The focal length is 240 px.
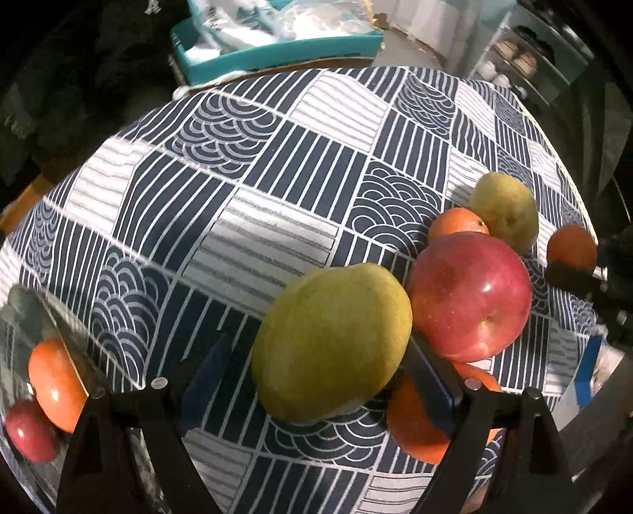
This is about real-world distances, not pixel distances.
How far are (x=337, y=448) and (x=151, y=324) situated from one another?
0.417 feet

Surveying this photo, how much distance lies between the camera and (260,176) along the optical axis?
15.4 centimetres

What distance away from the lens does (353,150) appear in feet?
0.581

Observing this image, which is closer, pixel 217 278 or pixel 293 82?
pixel 217 278

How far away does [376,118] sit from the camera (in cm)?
18.8

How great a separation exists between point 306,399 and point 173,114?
21.9 centimetres

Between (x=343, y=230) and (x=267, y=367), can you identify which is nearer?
(x=267, y=367)

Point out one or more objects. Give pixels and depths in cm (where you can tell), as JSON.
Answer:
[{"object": "red apple", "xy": [470, 295], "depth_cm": 9.3}, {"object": "clear container", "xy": [23, 356]}, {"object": "large orange fruit", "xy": [415, 426], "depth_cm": 8.4}, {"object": "large yellow-green pear", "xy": [330, 342], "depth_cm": 8.1}]

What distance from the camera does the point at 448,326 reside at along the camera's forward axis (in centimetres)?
9.7

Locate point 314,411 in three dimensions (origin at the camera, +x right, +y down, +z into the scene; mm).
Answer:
(0, 56, 81)

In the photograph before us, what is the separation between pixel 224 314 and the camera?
0.120 m

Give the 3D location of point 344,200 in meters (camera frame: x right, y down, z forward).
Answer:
(0.021, -0.046, 0.164)

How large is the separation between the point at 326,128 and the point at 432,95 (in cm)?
15.4

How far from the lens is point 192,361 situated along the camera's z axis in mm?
80

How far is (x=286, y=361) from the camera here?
83 millimetres

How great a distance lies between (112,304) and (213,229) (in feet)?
0.280

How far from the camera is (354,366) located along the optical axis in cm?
8.0

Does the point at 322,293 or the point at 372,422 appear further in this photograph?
the point at 372,422
